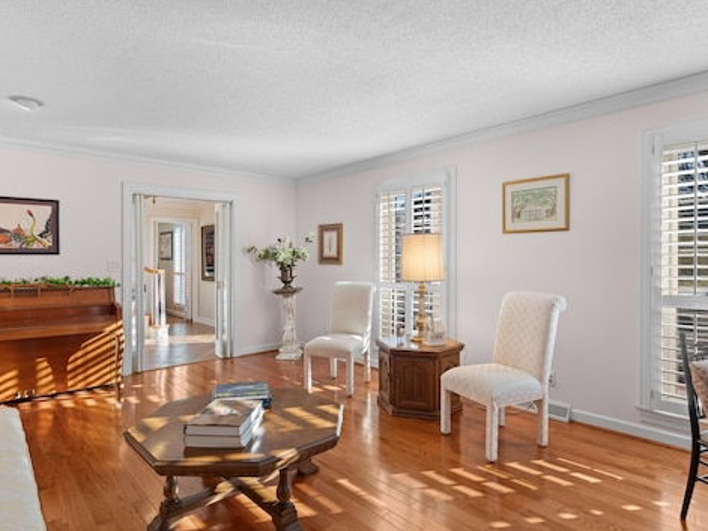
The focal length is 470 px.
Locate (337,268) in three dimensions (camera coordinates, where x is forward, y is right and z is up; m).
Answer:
(5.81, -0.21, -0.04)

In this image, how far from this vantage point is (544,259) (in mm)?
3818

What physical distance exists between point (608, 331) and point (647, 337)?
0.82 feet

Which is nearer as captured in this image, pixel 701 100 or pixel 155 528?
pixel 155 528

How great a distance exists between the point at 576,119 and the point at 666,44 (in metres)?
1.03

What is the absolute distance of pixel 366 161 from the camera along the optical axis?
5355 millimetres

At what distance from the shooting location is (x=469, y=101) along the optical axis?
346cm

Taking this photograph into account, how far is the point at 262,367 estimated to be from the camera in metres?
5.35

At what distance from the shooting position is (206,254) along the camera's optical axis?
8.48 metres

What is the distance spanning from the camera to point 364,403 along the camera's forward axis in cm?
401

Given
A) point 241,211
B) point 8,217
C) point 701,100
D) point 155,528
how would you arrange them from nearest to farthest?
point 155,528
point 701,100
point 8,217
point 241,211

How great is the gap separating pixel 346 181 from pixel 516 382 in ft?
11.0

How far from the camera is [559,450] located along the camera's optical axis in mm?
3094

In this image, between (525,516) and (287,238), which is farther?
(287,238)

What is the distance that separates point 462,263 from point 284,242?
2431 mm

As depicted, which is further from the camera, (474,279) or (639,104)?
(474,279)

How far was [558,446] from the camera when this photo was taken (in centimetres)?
317

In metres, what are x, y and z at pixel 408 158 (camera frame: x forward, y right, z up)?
(4.89, 0.55, 1.09)

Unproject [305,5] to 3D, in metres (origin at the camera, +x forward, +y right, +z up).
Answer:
(2.13, -0.22, 1.17)

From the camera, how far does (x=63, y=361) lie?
405cm

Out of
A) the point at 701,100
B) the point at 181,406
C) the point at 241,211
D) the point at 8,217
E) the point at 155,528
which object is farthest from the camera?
the point at 241,211

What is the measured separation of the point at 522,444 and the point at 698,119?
234cm

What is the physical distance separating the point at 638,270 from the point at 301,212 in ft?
13.6
